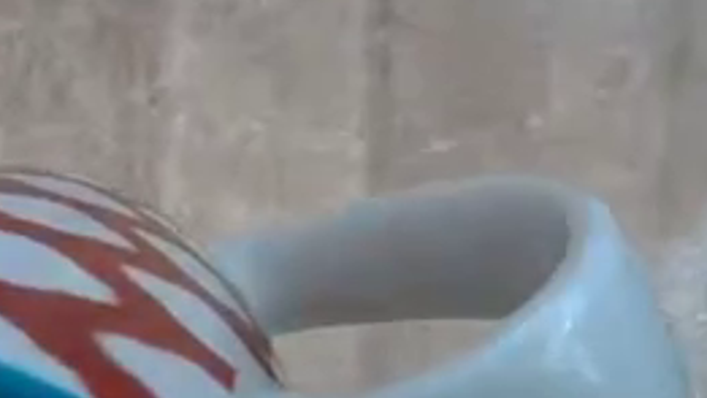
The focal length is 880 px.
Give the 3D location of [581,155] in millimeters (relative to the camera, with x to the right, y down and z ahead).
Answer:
(52, -9, 217)

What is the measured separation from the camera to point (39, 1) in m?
0.215

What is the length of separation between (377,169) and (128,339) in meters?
0.145

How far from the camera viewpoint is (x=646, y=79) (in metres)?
0.224

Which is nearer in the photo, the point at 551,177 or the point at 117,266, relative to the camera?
the point at 117,266

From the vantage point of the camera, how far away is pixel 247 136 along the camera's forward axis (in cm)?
21.1

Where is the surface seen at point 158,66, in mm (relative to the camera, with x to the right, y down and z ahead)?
(-48, -32, 213)

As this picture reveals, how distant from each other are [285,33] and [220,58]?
17mm

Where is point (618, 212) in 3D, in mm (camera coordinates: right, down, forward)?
(60, 4, 214)

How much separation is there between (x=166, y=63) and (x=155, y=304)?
0.467 ft

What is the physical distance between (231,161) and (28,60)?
0.186ft

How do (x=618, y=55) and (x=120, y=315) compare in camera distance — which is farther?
(x=618, y=55)

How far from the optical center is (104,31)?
0.215 metres

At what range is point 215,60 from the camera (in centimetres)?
21.5

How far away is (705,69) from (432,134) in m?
0.067

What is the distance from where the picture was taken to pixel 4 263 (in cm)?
7.2

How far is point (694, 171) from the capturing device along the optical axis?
0.218 metres

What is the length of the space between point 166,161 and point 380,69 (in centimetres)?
5.6

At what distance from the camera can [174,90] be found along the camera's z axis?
0.212 meters

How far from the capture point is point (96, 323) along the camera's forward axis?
68 mm
